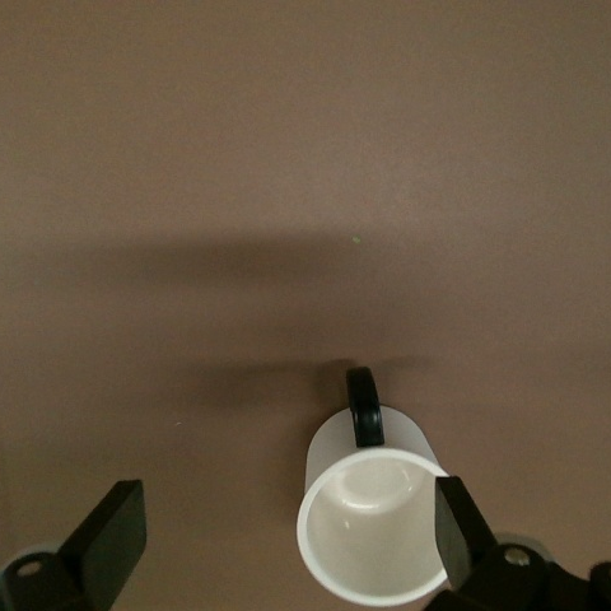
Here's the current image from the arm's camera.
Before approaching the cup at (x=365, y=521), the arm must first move 0.043 meters to the right and 0.114 meters down.
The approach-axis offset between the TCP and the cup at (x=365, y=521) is 0.174 meters.
